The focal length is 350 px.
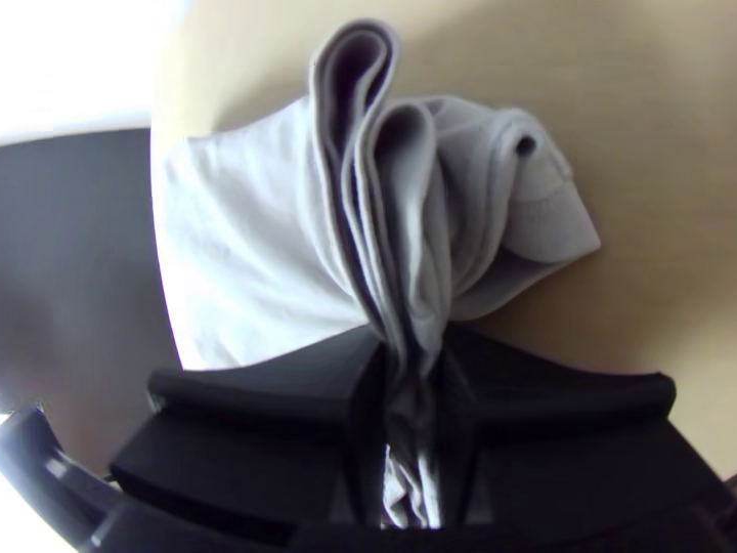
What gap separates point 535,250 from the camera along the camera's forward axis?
8.4cm

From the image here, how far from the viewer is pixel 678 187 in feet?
0.194

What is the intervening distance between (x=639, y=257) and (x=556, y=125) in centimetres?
4.3

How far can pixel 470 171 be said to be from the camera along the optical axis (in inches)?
3.25

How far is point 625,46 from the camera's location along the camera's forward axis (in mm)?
57

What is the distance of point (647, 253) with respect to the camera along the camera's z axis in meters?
0.069

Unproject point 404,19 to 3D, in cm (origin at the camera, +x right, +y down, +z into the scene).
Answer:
(1.1, -9.4, 10.4)

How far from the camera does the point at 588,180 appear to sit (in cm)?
7.6

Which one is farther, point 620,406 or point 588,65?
point 588,65

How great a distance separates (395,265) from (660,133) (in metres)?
0.076

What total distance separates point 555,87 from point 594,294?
5.9 cm

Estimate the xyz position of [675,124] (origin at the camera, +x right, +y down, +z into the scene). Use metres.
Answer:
(0.074, -0.035, 0.055)

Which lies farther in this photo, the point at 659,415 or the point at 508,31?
the point at 508,31

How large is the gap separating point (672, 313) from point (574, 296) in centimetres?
3.0

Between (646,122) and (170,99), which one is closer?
(646,122)

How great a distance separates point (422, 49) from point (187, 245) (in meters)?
0.225

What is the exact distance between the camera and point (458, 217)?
0.087 m

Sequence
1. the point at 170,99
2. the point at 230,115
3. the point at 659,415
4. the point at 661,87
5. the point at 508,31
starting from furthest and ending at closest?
the point at 170,99
the point at 230,115
the point at 508,31
the point at 661,87
the point at 659,415

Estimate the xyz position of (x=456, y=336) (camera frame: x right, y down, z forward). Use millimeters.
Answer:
(21, 15, 83)

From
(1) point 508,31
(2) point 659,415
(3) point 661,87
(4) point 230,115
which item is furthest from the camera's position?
(4) point 230,115

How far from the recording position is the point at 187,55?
302 mm

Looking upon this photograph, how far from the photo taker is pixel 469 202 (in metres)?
0.084

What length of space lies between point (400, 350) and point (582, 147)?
0.234 ft
